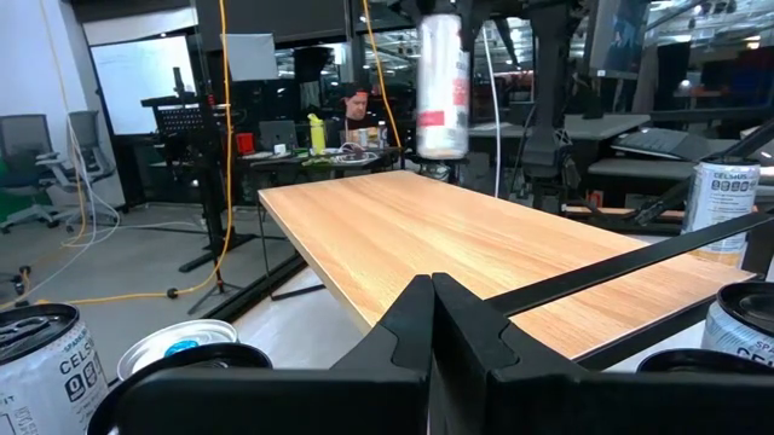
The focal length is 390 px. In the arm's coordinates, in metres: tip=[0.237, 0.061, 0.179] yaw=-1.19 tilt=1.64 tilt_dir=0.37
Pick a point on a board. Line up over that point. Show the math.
Board: at (485, 261)
Going straight down, the gripper lands at: (427, 413)
Error right in the image: about 0.045 m
Error up in the image: about 0.119 m
Image right, in the arm's axes = (cos(yaw), sin(yaw)) = (cos(-1.19), sin(-1.19)) = (0.372, -0.928)
Image up, in the arm's axes = (-sin(yaw), cos(yaw)) = (0.928, 0.372)
Move = error right * image right + error up * image up = 0.045 * (0.372, -0.928) + 0.119 * (0.928, 0.372) = (0.127, 0.003) m
Goal = tip + move = (0.237, 0.061) + (0.127, 0.003) = (0.364, 0.064) m
Distance to move = sqrt(0.127^2 + 0.003^2) = 0.127 m
Lined up before the move (within 0.02 m)? 0.127 >= 0.02, so no
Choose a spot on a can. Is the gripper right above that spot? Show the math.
Can: at (442, 88)
Going straight down, the gripper lands at: (427, 413)
Error right in the image: about 0.048 m
Error up in the image: about 0.352 m
Image right, in the arm's axes = (cos(yaw), sin(yaw)) = (cos(-1.19), sin(-1.19)) = (0.372, -0.928)
Image up, in the arm's axes = (-sin(yaw), cos(yaw)) = (0.928, 0.372)
Move = error right * image right + error up * image up = 0.048 * (0.372, -0.928) + 0.352 * (0.928, 0.372) = (0.345, 0.086) m
Goal = tip + move = (0.237, 0.061) + (0.345, 0.086) = (0.582, 0.147) m
Distance to move = sqrt(0.345^2 + 0.086^2) = 0.356 m
Lined up (within 0.02 m)? 0.356 >= 0.02, so no
